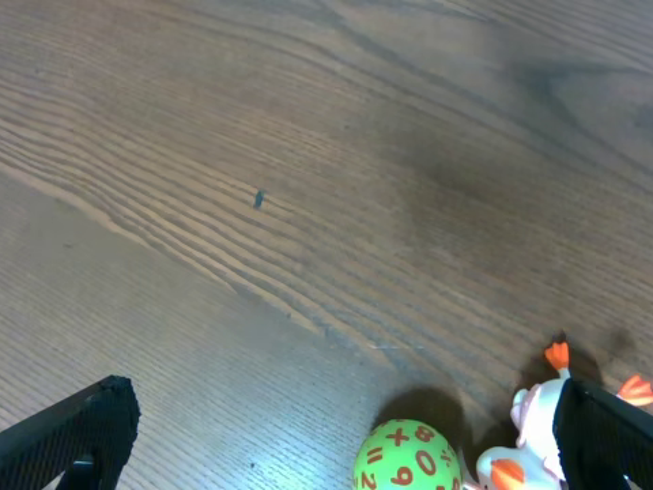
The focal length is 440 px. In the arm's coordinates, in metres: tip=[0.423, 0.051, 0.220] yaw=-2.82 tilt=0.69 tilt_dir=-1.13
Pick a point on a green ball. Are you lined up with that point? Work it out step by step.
Green ball: pixel (406, 460)
Spot straight below the gripper: (367, 365)
Gap right in the image ~ 0.023 m
Gap up in the image ~ -0.050 m
Image right, in the arm's axes = (cos(yaw), sin(yaw)) = (cos(-2.82), sin(-2.82)) = (-0.949, -0.316)
Image up, in the arm's axes = (-sin(yaw), cos(yaw)) = (0.316, -0.949)
Move = gap right * image right + gap up * image up = 0.023 * (-0.949, -0.316) + (-0.050) * (0.316, -0.949) = (-0.038, 0.040) m
New position = tip + move = (0.423, 0.051) + (-0.038, 0.040) = (0.385, 0.091) m
Length of the move = sqrt((-0.038)**2 + 0.040**2) = 0.055 m
Lined up (within 0.02 m)? 0.055 >= 0.02, so no
